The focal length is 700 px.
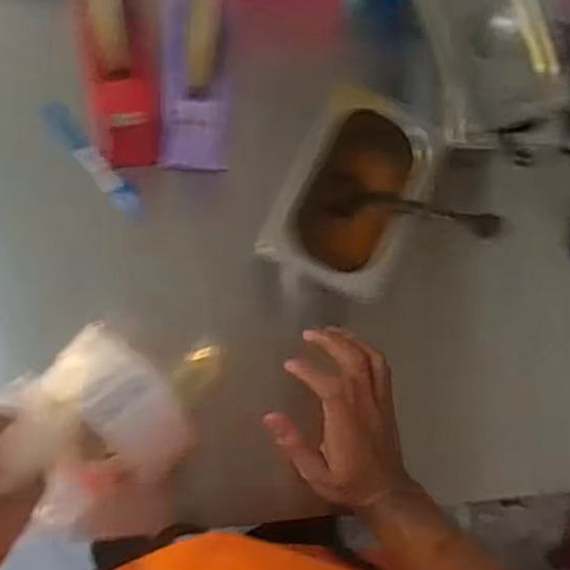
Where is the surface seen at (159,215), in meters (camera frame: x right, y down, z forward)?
(-0.144, -0.075, 0.843)

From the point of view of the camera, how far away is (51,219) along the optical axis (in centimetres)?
91.3

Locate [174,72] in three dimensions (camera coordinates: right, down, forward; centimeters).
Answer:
(-10.0, -19.1, 68.8)

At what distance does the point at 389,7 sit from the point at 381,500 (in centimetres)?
51.5

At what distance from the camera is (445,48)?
2.218 ft

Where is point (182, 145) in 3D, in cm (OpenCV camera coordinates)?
(-9.8, -13.0, 71.7)

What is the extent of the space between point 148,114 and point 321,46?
0.663ft

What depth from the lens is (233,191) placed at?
81.0 cm

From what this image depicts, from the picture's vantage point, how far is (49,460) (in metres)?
0.485

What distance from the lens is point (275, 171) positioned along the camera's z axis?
31.81 inches

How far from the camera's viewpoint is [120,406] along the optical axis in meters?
0.512

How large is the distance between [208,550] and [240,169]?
0.475 m

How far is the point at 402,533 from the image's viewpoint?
1.658ft

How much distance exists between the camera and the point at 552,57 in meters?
0.663

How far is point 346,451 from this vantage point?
0.513 meters
